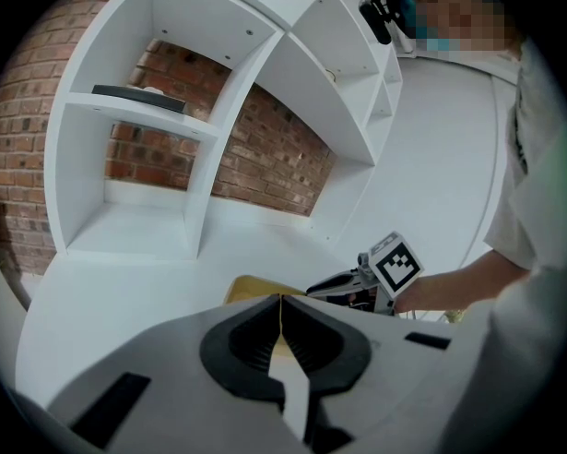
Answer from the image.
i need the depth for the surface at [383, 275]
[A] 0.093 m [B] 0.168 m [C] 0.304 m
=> B
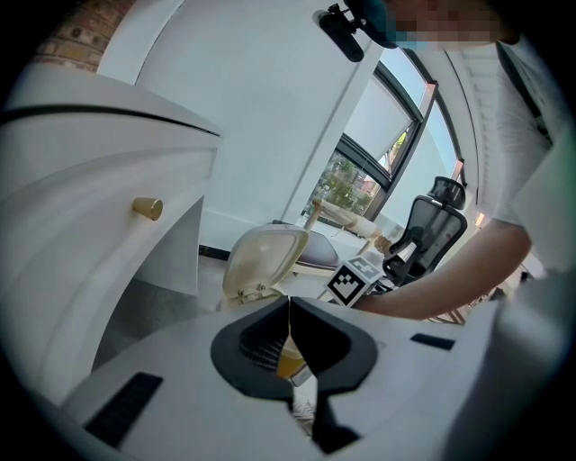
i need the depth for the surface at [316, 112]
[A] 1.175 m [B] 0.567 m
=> B
